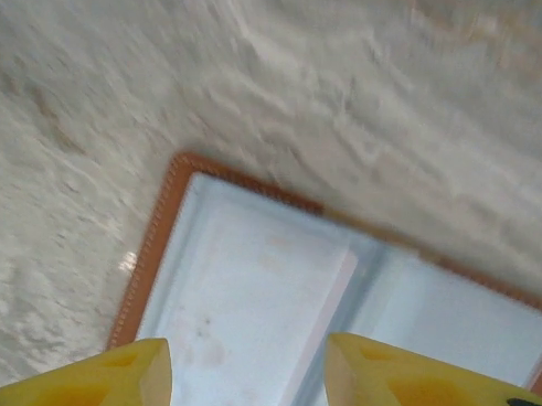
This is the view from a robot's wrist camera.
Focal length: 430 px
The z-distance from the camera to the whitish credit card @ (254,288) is 15.5 centimeters.
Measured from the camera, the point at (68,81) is 16.4 centimeters away.
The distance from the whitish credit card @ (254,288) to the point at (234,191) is 3.7 centimeters.
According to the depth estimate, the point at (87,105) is 16.5 centimeters from the camera.
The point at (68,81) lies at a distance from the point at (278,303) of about 11.8 centimeters.
